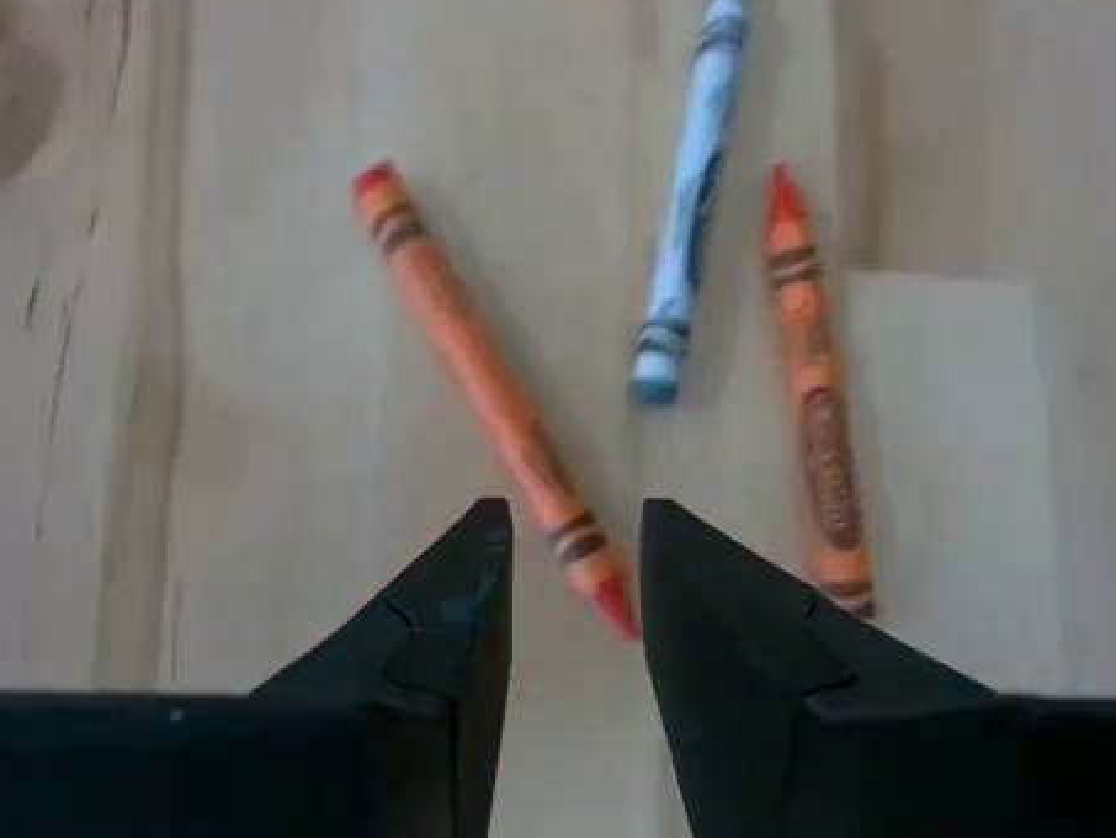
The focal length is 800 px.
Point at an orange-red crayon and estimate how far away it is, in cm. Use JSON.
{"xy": [432, 284], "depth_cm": 13.7}
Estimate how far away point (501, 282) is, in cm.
14.5
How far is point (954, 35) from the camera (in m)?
0.168
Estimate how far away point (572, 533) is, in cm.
13.5
